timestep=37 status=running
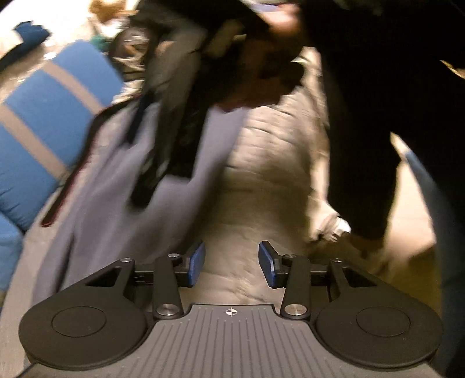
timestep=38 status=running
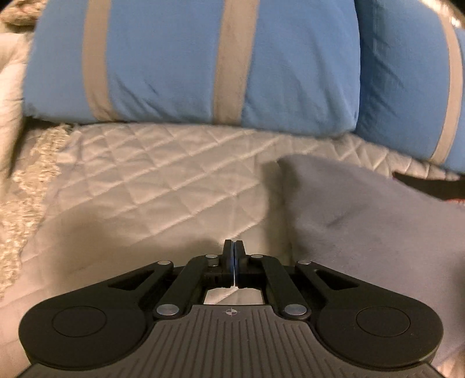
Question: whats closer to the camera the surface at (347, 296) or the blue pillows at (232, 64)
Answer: The surface at (347, 296).

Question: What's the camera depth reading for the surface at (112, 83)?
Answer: Approx. 25.7 cm.

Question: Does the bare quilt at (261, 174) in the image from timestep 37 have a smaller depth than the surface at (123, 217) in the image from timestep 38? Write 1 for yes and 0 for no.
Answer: 0

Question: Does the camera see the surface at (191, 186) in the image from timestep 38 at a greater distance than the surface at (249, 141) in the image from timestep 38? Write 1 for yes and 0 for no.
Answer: 0

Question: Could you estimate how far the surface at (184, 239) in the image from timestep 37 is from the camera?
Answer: Approx. 22.7 cm.

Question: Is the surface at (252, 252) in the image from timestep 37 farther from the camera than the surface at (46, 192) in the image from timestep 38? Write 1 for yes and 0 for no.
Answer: 0

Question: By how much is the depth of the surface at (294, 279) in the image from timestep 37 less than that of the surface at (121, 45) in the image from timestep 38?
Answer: 14.7 cm.

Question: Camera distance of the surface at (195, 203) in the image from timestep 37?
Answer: Approx. 24.7 cm.

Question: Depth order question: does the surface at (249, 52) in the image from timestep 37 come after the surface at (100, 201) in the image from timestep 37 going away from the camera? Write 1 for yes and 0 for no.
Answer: 0

